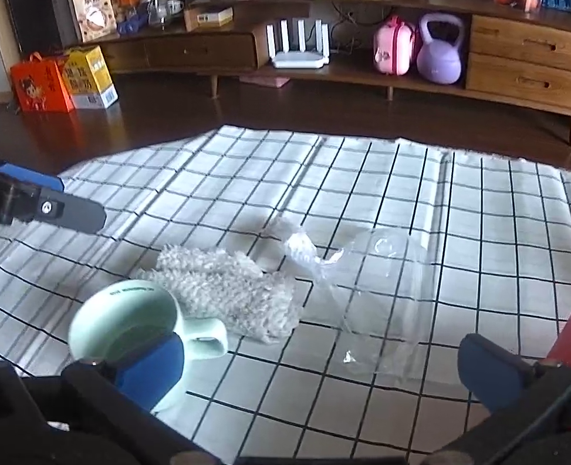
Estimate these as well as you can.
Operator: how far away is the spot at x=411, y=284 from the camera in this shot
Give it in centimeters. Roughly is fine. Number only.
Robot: 38
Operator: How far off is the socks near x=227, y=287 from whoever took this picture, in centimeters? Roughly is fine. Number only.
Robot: 36
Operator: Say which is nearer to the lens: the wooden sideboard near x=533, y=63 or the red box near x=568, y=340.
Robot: red box
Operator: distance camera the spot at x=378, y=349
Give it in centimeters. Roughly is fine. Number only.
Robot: 34
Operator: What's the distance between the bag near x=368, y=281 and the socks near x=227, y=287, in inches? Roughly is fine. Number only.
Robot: 5
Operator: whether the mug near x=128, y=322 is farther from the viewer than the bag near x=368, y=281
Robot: Nope
